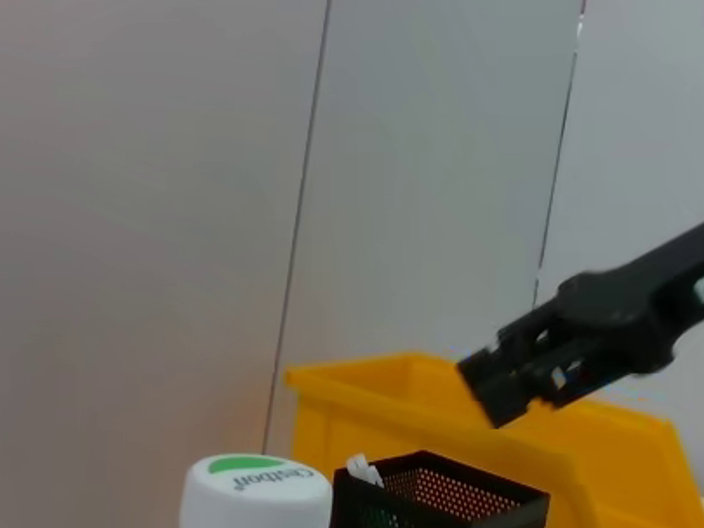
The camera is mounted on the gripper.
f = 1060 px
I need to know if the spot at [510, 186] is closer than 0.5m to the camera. No
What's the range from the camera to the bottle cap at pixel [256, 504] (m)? 0.216
